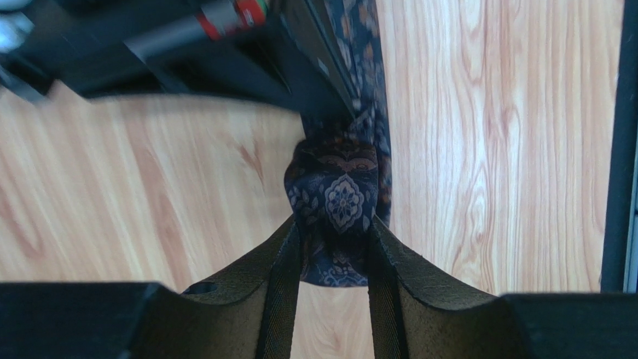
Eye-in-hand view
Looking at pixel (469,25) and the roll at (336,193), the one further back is pixel (469,25).
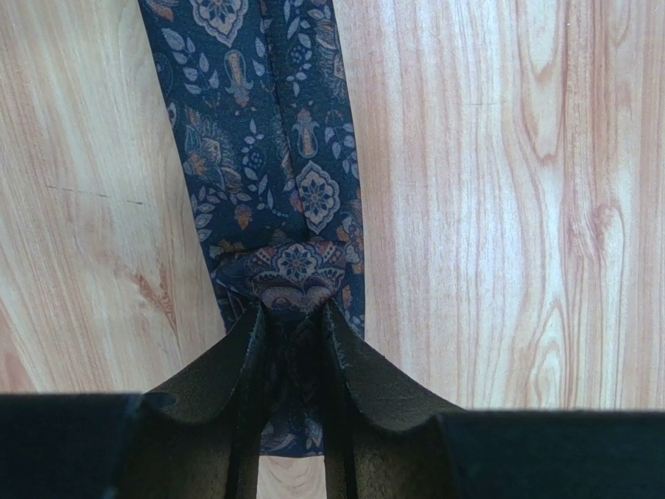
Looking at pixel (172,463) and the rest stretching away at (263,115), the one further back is the rest stretching away at (263,115).
